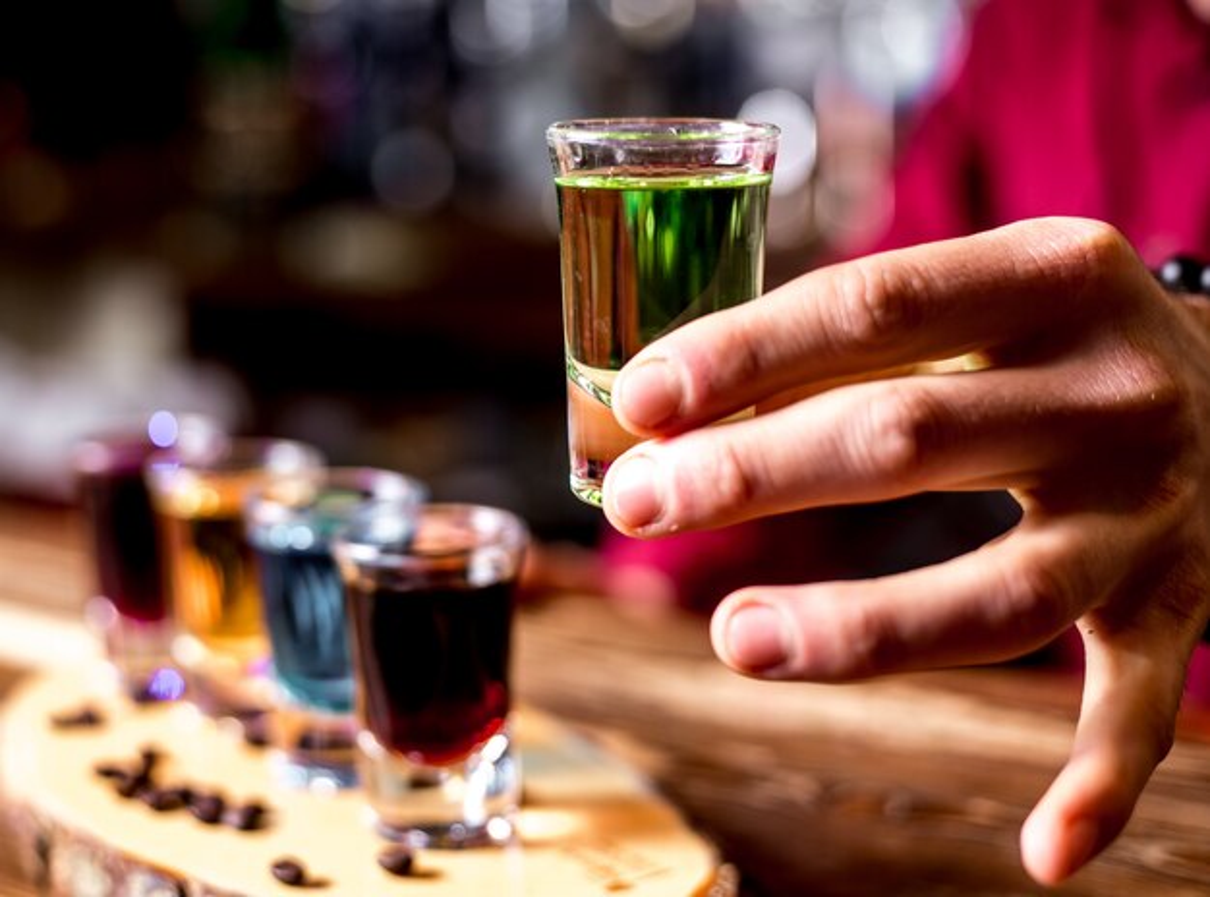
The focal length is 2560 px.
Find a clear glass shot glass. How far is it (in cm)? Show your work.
Position in the image: (648, 250)
Edges: (571, 486), (694, 122)
Apparent span = √((694 − 571)² + (486 − 122)²) = 384 px
Real span ≈ 6.9 cm
Depth = focal length × real span ÷ apparent span = 2560 × 6.9 ÷ 384 = 46.0 cm
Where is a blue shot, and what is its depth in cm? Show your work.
Position in the image: (316, 615)
Edges: (304, 785), (323, 472)
Apparent span = √((323 − 304)² + (785 − 472)²) = 314 px
Real span ≈ 7.5 cm
Depth = focal length × real span ÷ apparent span = 2560 × 7.5 ÷ 314 = 61.1 cm
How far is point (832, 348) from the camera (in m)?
0.435
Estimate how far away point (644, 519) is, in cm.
43.7
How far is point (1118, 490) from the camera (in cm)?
44.3
